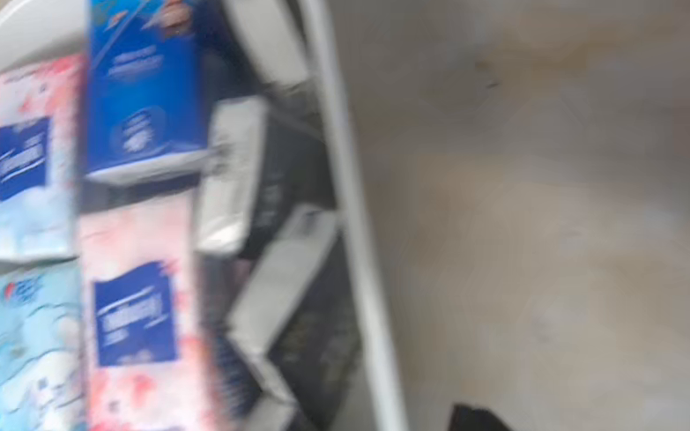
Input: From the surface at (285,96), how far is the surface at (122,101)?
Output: About 58 millimetres.
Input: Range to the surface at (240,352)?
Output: About 191 millimetres.
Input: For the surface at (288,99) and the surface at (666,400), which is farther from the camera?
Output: The surface at (666,400).
